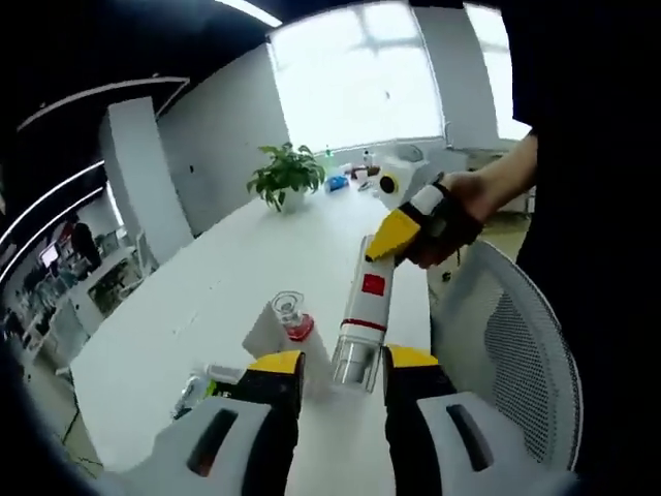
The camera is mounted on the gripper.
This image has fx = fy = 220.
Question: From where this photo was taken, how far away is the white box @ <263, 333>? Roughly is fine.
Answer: Roughly 0.19 meters.

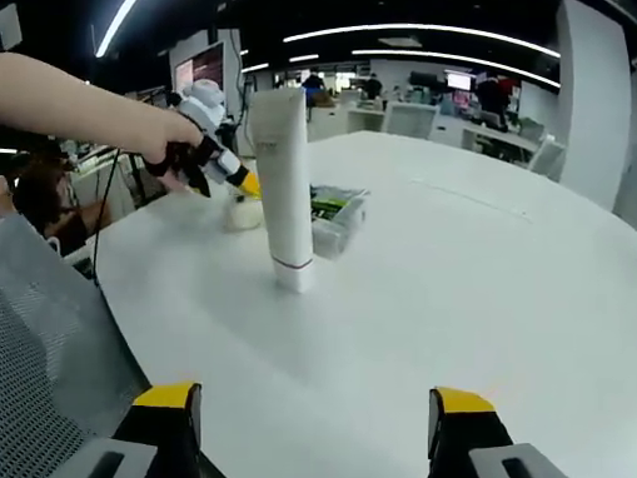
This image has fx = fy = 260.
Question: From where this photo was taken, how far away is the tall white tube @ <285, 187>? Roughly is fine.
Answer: Roughly 0.21 meters.

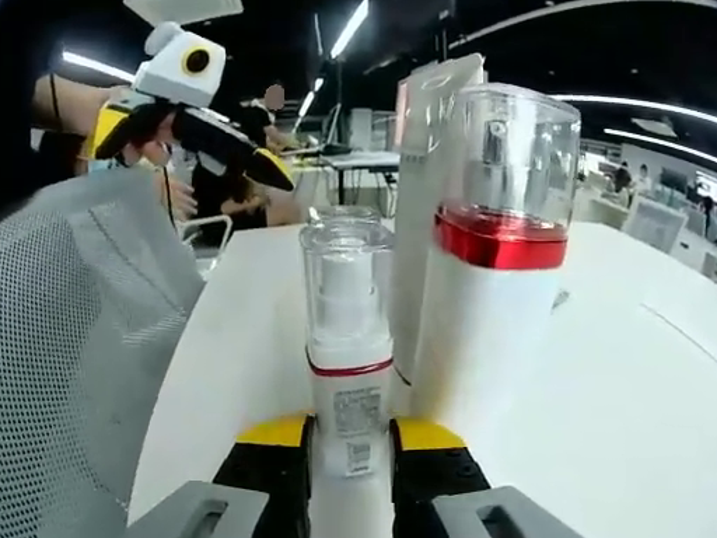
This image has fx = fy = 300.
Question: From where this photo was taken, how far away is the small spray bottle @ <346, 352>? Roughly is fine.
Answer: Roughly 0.09 meters.

